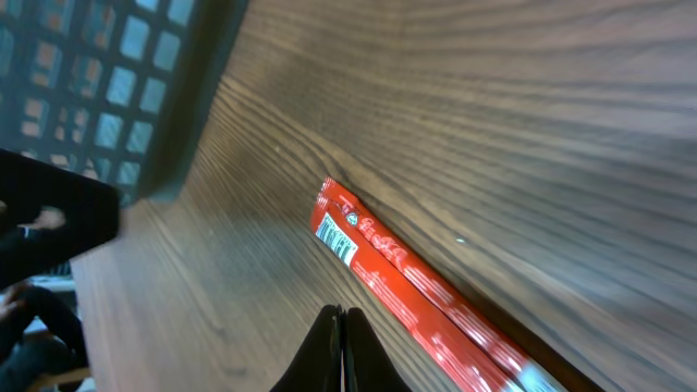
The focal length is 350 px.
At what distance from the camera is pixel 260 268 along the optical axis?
244 millimetres

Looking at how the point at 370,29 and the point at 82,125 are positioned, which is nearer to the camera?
the point at 370,29

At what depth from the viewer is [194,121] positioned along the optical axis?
0.325 m

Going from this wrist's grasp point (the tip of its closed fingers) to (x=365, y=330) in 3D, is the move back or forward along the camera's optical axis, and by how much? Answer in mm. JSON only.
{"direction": "back", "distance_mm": 18}

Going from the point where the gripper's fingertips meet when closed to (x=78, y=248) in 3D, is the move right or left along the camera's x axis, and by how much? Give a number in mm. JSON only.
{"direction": "left", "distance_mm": 73}

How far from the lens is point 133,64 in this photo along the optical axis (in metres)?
0.263

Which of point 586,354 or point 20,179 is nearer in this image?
point 20,179

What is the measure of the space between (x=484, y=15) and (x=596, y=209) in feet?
0.319

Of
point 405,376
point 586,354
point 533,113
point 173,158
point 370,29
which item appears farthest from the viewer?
point 173,158

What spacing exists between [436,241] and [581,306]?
5.9 centimetres

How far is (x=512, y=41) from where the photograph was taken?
14.9cm

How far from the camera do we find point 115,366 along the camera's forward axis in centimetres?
40.9

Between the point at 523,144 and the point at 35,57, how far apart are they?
0.964 feet

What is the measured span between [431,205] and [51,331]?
2274mm

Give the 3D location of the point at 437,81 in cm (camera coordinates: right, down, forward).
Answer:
(4.4, -5.5, 17.1)

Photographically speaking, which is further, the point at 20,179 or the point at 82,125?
the point at 82,125

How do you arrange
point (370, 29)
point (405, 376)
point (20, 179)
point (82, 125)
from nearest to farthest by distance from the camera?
1. point (20, 179)
2. point (405, 376)
3. point (370, 29)
4. point (82, 125)

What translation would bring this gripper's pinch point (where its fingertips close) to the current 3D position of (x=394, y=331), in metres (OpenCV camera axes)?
(0.024, 0.030, 0.073)

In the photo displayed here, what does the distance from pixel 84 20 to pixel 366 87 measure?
196 mm

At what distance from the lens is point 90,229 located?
9.9 cm

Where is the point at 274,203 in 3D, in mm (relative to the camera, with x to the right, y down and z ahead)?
(-48, 6, 243)

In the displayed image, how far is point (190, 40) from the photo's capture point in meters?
0.283

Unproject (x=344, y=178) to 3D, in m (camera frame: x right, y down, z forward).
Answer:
(0.000, -0.010, 0.203)

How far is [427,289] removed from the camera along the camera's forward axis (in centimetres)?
15.2

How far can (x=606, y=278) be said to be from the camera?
0.384ft

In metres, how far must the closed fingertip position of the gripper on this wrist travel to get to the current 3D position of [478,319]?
0.069

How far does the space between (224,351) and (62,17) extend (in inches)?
9.86
